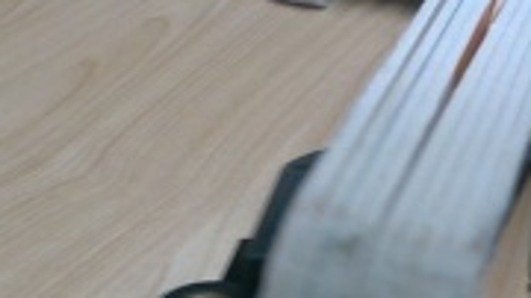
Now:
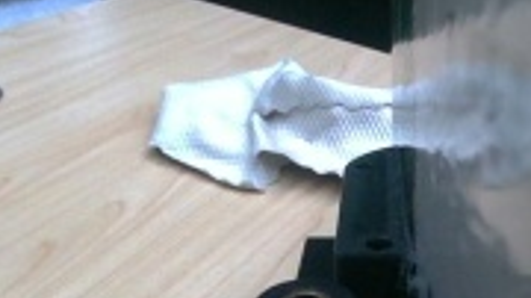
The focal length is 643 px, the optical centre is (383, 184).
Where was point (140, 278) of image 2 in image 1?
[204, 97]
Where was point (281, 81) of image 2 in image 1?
out of view
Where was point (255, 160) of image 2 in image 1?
out of view
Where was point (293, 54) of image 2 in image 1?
out of view
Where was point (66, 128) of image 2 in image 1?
out of view
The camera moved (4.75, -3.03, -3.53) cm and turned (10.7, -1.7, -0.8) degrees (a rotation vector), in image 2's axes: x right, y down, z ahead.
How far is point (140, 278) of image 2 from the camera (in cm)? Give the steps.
Same point in image 1: (204, 97)
Lens distortion: small
With the camera's turn undone = (204, 97) rotated by (-10.7, 1.7, 0.8) degrees = (226, 216)
Parallax in x = 226 - 140 = 86 px
Pixels from centre = 226 - 383 = -157 px
Depth = (focal length * move right - pixels from centre * move ahead) / parallax = (643 * 4.75 - (-157) * (-3.53)) / 86 = (3054.25 - 554.21) / 86 = 2500.04 / 86 = 29.1 cm
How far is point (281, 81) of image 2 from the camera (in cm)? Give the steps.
Same point in image 1: out of view, so can't triangulate
Estimated depth ~ 37.4 cm
